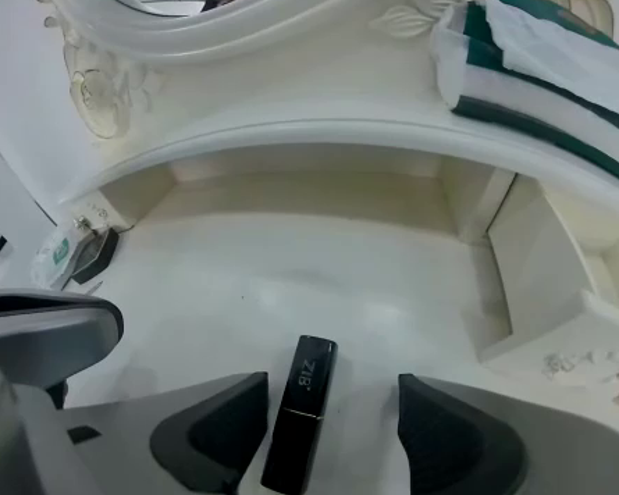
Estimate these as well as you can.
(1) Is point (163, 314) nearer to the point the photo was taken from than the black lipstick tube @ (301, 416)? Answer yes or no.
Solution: no
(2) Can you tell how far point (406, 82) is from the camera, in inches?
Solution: approximately 5.9 inches
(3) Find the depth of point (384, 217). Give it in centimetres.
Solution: approximately 17.4 centimetres
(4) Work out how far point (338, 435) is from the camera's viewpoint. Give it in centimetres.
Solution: approximately 8.3 centimetres
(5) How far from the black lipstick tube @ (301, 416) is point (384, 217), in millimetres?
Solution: approximately 157 millimetres
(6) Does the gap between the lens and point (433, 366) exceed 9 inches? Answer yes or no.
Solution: no
